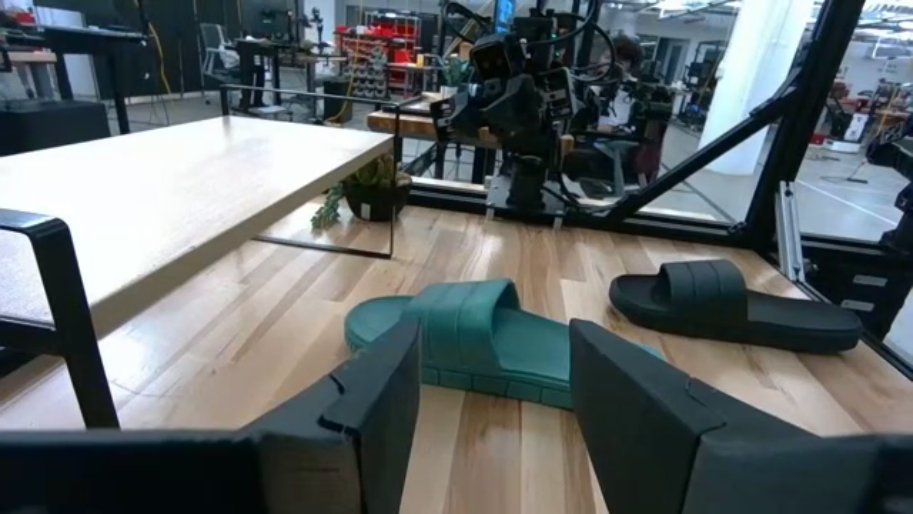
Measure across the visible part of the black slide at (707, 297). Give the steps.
Actual size ≈ 25.2 cm
Edge pixels: (610, 284), (857, 319)
Size in the image = √((857 - 610)² + (319 - 284)²) = 249 px
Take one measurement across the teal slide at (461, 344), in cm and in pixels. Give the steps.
Actual size ≈ 9.2 cm
Edge pixels: (454, 388), (473, 281)
Size in the image = √((473 - 454)² + (388 - 281)²) = 109 px
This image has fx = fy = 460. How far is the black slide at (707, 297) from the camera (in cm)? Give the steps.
Depth = focal length × actual size / size in the image = 460 × 25.2 / 249 = 46.6 cm
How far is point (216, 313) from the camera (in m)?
0.425
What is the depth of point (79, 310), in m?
0.147
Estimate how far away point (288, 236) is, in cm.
59.9
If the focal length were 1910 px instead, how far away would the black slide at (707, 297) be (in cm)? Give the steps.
Depth = focal length × actual size / size in the image = 1910 × 25.2 / 249 = 193.3 cm
